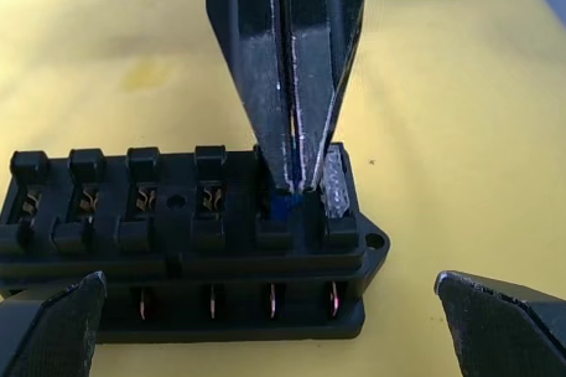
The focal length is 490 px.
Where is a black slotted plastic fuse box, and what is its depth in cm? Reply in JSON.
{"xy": [196, 251], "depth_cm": 10.5}
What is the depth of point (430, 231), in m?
0.132
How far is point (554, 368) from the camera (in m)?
0.066
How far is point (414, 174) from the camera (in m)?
0.143
